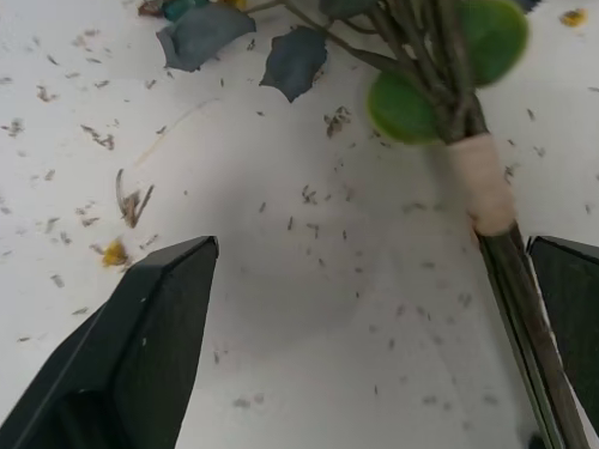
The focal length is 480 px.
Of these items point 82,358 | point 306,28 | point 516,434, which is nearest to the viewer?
point 82,358

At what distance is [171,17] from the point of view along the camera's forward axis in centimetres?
15.9

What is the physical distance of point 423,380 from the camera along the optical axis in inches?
5.37

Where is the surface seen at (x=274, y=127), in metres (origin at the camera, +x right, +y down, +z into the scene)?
(-0.008, -0.031, 0.152)

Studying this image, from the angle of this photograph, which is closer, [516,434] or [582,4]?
[516,434]

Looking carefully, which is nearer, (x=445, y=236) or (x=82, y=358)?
(x=82, y=358)

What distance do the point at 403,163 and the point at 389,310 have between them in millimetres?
47

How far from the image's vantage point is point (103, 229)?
0.15 metres

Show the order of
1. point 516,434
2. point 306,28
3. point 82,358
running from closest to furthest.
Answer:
point 82,358, point 516,434, point 306,28

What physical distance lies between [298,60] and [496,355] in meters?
0.11

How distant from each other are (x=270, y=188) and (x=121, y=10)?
0.265 ft

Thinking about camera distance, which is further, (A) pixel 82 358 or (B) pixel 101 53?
(B) pixel 101 53

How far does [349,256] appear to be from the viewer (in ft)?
0.47

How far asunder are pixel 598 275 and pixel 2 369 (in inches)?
6.06

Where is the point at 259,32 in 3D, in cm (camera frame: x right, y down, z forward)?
(-1.3, -6.4, 15.7)

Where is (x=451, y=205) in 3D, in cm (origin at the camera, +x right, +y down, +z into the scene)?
(4.8, -0.6, 14.6)

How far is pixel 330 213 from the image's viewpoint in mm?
146

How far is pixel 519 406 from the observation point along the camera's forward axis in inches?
5.28

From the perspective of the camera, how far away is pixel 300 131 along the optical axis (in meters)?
0.15

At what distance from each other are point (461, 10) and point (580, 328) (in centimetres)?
9.2

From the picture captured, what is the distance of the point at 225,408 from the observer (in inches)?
5.35

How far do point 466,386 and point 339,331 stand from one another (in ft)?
0.13

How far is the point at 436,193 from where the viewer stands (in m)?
0.15
